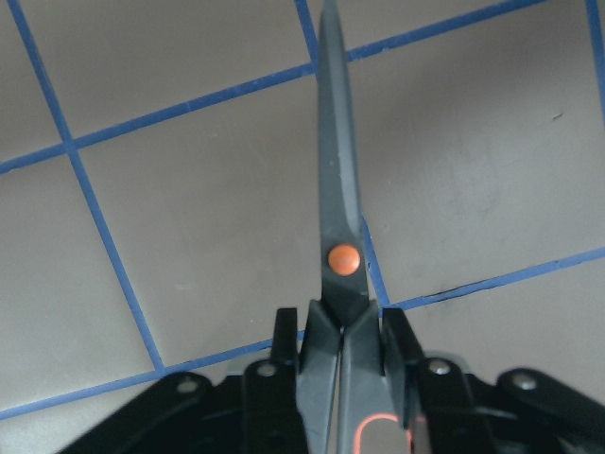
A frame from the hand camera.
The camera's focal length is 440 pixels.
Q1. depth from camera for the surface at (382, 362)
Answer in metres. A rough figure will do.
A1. Approx. 0.14 metres

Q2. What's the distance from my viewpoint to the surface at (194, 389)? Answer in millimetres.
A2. Approx. 98 millimetres

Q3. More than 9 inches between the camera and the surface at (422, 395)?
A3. No

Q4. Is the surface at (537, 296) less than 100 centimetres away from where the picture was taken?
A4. Yes

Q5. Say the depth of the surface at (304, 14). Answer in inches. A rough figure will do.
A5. Approx. 15 inches

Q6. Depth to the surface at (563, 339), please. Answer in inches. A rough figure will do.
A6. Approx. 17 inches

